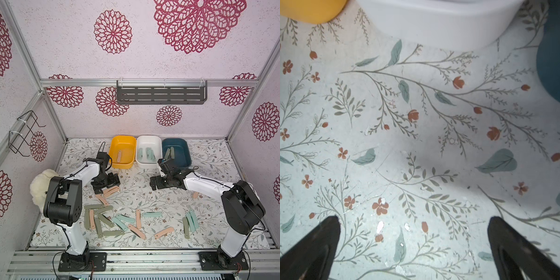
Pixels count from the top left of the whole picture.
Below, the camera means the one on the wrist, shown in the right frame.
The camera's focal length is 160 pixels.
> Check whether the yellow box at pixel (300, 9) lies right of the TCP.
nope
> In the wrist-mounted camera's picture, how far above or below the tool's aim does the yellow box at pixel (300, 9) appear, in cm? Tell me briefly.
About 12.5 cm up.
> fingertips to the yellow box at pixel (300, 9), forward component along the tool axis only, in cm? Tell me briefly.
About 13.7 cm.
